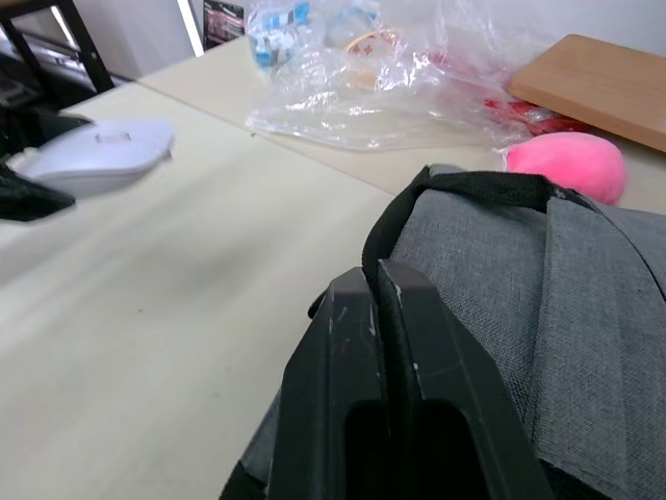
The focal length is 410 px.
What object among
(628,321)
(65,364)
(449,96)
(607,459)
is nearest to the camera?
(607,459)

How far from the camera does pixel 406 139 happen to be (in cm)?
39.8

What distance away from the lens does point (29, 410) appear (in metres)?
0.229

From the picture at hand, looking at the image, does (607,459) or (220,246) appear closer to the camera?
(607,459)

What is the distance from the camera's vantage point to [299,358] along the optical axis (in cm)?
6.3

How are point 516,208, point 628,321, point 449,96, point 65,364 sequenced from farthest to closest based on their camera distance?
1. point 449,96
2. point 65,364
3. point 516,208
4. point 628,321

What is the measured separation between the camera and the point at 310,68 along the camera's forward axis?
473 millimetres

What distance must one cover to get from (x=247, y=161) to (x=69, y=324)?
0.696 ft

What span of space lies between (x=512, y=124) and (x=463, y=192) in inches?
11.56

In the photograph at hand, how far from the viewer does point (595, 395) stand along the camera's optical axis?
88 millimetres

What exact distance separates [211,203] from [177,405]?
0.186 m

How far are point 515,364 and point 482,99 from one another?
14.12 inches

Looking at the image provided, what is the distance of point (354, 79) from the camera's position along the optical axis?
43.7 cm

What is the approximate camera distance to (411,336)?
0.065 m

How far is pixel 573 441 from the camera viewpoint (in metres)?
0.079

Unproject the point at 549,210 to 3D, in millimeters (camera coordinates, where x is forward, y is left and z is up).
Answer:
(143, -77, 13)

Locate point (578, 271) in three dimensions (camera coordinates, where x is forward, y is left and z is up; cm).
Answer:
(12.0, -7.3, -0.7)

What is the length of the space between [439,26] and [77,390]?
41.4cm

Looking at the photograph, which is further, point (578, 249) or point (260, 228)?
point (260, 228)

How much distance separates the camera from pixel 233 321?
263 mm

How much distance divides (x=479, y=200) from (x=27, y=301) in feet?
1.025

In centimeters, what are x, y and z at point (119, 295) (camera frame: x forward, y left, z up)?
(28.6, 15.1, -3.4)

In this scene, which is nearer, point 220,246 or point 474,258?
point 474,258
